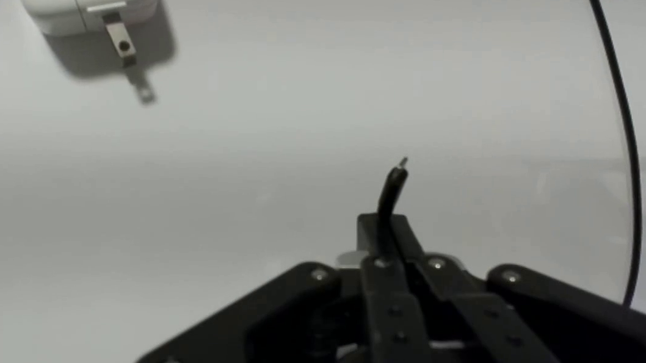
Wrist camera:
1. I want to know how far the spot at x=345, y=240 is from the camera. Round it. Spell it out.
twenty-three centimetres
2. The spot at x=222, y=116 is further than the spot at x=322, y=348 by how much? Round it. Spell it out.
eight centimetres
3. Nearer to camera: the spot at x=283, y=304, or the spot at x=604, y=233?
the spot at x=283, y=304
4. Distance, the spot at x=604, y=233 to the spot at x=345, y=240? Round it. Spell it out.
eighteen centimetres
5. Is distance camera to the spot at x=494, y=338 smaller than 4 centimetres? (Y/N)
N
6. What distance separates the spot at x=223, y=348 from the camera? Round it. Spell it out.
nine centimetres
